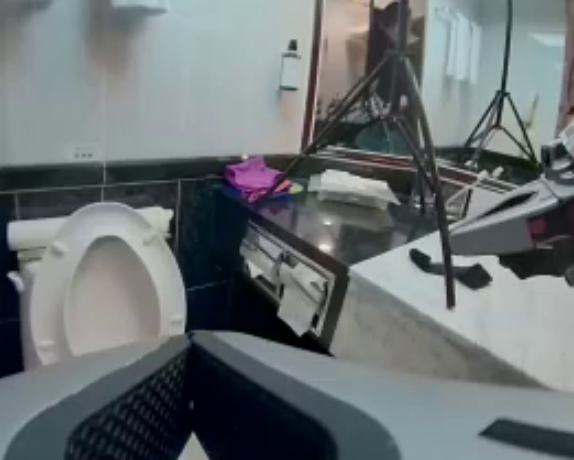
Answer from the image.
Prompt: Is the surface at (x=207, y=269) more than 2.6 meters from where the picture was taken?
A. No B. Yes
Response: A

Prompt: Is the surface at (x=179, y=346) more than 0.2 meters from where the picture was taken?
A. Yes B. No
Response: B

Prompt: Is the surface at (x=124, y=49) more than 0.46 meters from where the picture was taken?
A. No B. Yes
Response: B

Prompt: Is the surface at (x=97, y=373) more than 0.052 meters from where the picture was taken?
A. Yes B. No
Response: A

